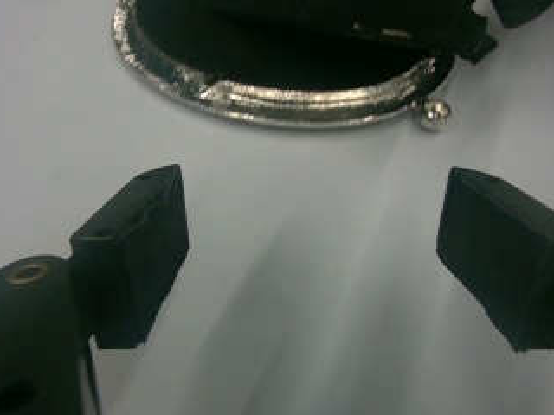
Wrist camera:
* **the spot at pixel 305,70 range from camera:** 16.6 centimeters.
* **camera-to-spot at pixel 7,289 distance:** 6.5 centimeters.
* **Distance (the spot at pixel 305,70, the spot at pixel 402,153):** 5.7 centimeters.
* **the spot at pixel 253,258 z distance from camera:** 12.8 centimeters.
* **depth of the spot at pixel 18,248:** 13.8 centimeters.
* **the spot at pixel 402,153 z-depth:** 14.7 centimeters.
* **the spot at pixel 315,64 camera depth:** 16.8 centimeters.
